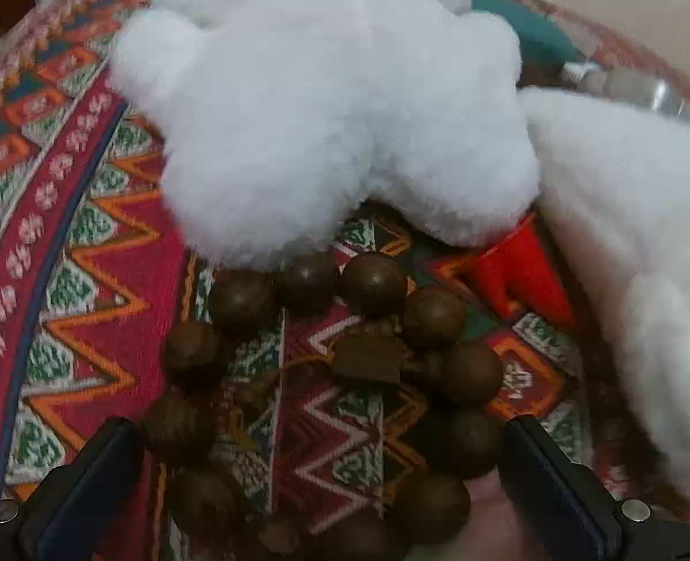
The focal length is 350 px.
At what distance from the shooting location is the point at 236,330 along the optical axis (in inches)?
3.76

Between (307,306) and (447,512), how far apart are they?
0.069m

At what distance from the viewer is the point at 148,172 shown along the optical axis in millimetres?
123

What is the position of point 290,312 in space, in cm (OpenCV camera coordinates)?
(-1.6, 0.9, 10.5)

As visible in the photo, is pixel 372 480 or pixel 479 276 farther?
pixel 479 276

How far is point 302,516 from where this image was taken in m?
0.079

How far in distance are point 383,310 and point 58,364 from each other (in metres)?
0.102

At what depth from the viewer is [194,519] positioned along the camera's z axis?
0.069 m

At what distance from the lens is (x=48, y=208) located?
0.348ft

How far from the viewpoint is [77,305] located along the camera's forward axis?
9.3cm

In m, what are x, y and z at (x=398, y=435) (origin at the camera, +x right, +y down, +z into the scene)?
(0.015, 0.043, 0.095)

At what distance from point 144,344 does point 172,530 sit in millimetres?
55

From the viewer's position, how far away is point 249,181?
0.302 ft

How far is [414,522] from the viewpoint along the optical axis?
7.6 cm

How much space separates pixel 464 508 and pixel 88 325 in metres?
0.121

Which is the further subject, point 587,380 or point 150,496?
point 587,380

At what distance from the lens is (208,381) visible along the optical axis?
0.089 meters

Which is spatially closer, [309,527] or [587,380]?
[309,527]

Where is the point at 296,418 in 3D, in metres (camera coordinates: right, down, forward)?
(-0.013, 0.037, 0.092)

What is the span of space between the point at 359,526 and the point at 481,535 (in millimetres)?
40

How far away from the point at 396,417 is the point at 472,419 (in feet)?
0.071
